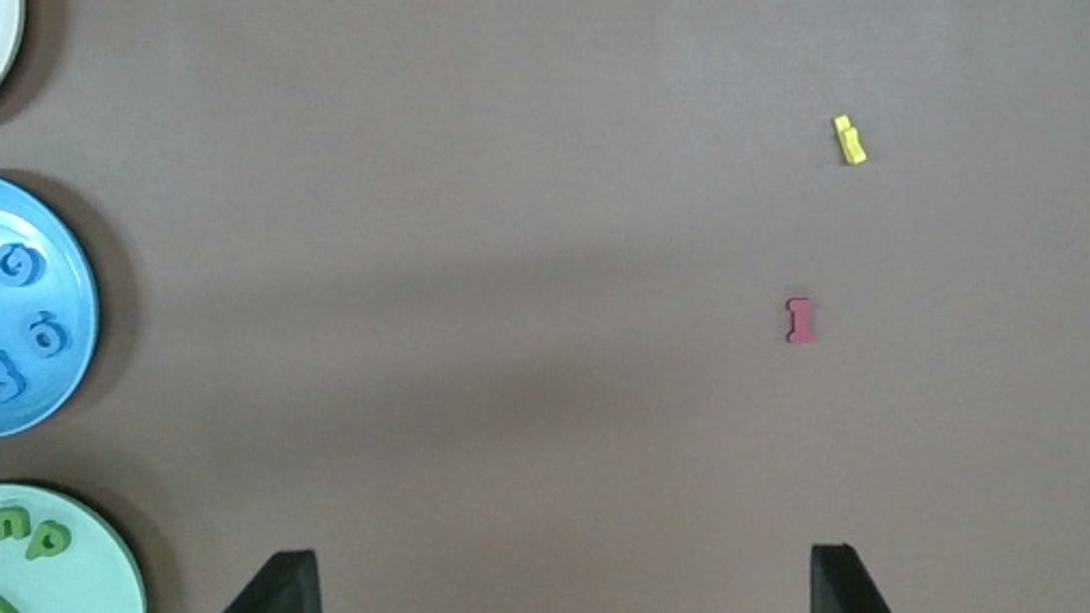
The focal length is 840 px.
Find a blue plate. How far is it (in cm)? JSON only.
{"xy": [9, 283], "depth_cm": 61.5}
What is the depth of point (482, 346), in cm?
61.2
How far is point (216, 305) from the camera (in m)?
0.62
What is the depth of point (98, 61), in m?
0.60
